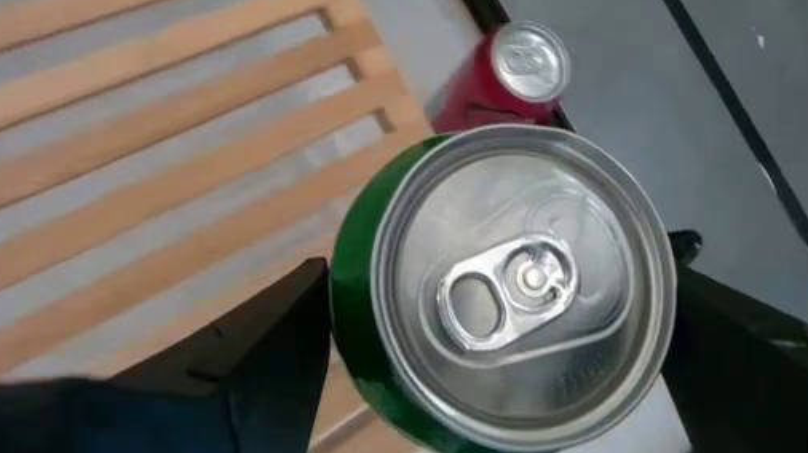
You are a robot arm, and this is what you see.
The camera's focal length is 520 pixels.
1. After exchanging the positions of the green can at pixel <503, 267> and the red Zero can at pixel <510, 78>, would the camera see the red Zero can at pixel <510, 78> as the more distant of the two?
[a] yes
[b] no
[b]
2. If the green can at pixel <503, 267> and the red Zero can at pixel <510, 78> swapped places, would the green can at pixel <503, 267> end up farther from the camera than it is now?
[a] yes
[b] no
[a]
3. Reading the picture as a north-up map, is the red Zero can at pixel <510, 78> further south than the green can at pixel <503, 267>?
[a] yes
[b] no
[b]
